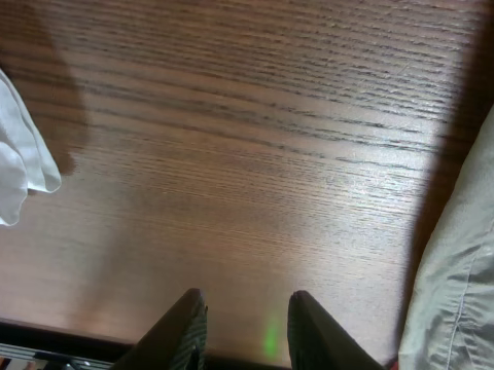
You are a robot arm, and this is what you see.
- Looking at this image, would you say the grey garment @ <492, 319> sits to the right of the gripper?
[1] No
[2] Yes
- 2
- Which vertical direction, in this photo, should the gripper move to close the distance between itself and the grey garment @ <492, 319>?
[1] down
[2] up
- 1
